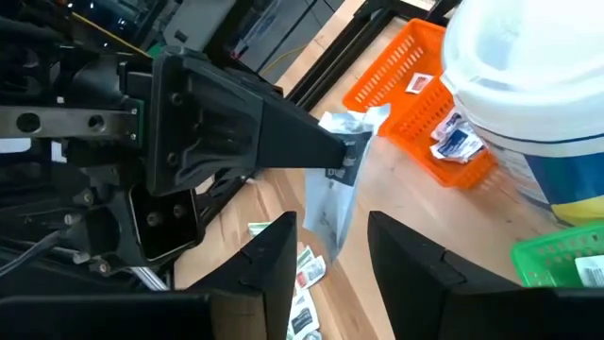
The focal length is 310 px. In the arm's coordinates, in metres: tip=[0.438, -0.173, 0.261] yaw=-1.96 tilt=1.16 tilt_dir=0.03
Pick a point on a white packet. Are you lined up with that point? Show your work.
White packet: at (355, 127)
Spot straight below the gripper: (526, 320)
Error right in the picture ≈ 0.012 m (measured parallel to the ground, though from here the point appears left of the landing spot)
Error up in the picture ≈ 0.039 m
Picture right, in the arm's axes = (cos(yaw), sin(yaw)) = (cos(-1.96), sin(-1.96)) = (-0.379, -0.925)
Picture up, in the arm's axes = (-sin(yaw), cos(yaw)) = (0.925, -0.379)
Move = error right * picture right + error up * picture up = 0.012 * (-0.379, -0.925) + 0.039 * (0.925, -0.379) = (0.032, -0.026) m
Goal = tip + move = (0.438, -0.173) + (0.032, -0.026) = (0.470, -0.199) m
Length of the move = sqrt(0.032^2 + (-0.026)^2) = 0.041 m
Lined up (within 0.02 m)? 0.041 >= 0.02, so no
